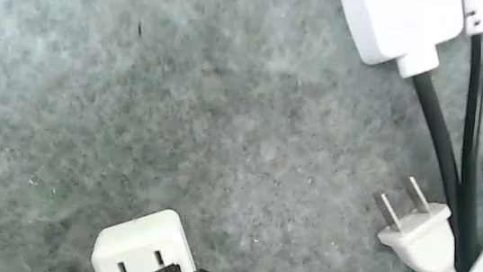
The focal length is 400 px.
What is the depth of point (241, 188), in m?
0.149
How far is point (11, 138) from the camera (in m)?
0.138
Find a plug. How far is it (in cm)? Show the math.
Location: (420, 236)
Opposite edges: (406, 264), (448, 224)
Size in the image = √((448 - 406)² + (264 - 224)²) = 58 px
Actual size ≈ 2.1 cm
Distance from the camera = focal length · actual size / size in the image = 400 · 2.1 / 58 = 14.5 cm
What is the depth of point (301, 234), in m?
0.155
